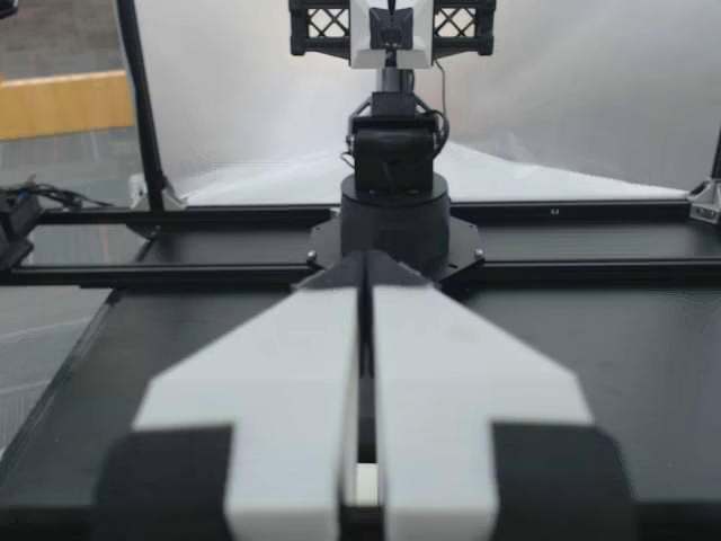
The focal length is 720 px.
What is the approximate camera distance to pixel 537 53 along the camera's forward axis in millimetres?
1084

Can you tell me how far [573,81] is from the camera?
42.74 inches

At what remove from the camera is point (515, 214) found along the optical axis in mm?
968

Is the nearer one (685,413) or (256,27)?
(685,413)

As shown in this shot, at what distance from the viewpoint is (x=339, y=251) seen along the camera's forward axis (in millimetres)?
762

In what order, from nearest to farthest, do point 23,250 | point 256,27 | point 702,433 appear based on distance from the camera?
point 702,433
point 23,250
point 256,27

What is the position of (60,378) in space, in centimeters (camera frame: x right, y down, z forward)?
(-27.5, 9.0, 66.5)

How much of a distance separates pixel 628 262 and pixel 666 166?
0.357 m

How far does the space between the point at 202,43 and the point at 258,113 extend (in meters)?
0.131

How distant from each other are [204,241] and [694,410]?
0.606 meters

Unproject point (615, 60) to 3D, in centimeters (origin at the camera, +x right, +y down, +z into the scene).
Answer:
(37.8, -32.3, 104.7)

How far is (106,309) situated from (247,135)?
16.42 inches

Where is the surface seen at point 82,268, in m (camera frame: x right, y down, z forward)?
(-0.313, -0.014, 0.818)

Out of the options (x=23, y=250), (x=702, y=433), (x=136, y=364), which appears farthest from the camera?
(x=23, y=250)

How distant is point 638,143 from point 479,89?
25.7cm

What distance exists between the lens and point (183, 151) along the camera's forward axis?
1067 mm

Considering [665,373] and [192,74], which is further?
[192,74]

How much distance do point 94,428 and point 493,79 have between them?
0.816 meters

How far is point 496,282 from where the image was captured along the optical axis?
0.807 m

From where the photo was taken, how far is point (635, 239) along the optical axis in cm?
90.8

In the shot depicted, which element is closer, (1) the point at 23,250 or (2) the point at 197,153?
(1) the point at 23,250

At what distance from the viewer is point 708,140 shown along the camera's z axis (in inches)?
40.75

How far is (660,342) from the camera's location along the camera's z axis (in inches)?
27.33
